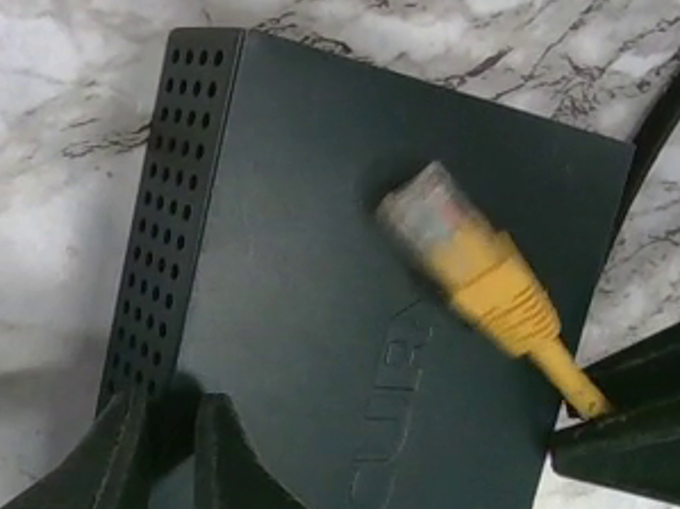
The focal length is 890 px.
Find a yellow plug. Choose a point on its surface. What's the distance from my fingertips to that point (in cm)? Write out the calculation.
Where the fingertips would meet: pixel (171, 415), depth ≈ 14.9 cm
Yellow plug: pixel (474, 262), depth ≈ 16.3 cm
Ahead = object depth - fingertip depth = 16.3 - 14.9 = 1.4 cm
Right of the fingertips ≈ 5.5 cm
Down from the fingertips ≈ -2.6 cm
Straight-line distance = √(ahead² + right² + down²) = √(1.4² + 5.5² + (-2.6)²) = 6.2 cm
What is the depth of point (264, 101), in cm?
14.2
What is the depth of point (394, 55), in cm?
18.2
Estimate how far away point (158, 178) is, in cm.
15.6
